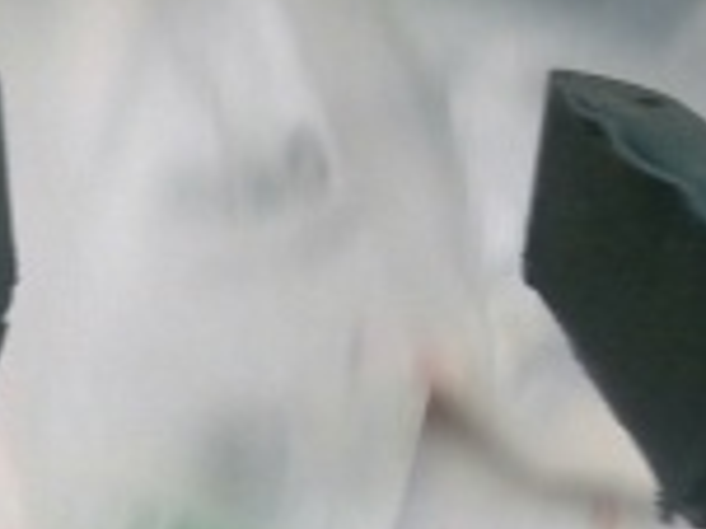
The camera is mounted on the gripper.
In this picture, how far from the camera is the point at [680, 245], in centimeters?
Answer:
9.3
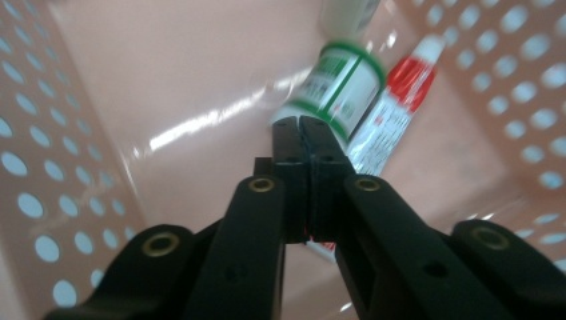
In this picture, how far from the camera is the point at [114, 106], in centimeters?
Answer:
16.7
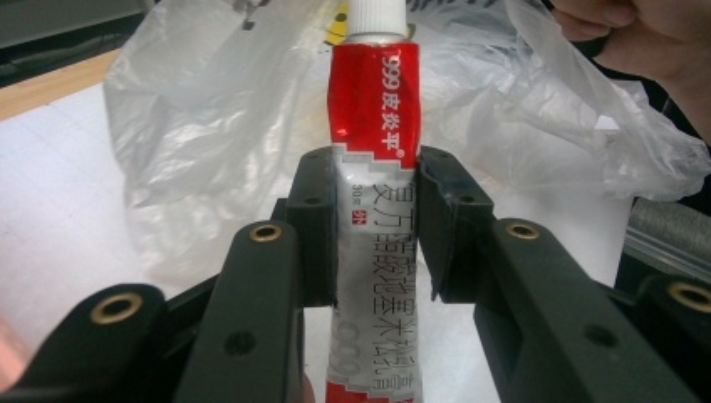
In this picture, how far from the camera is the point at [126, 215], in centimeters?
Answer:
26.2
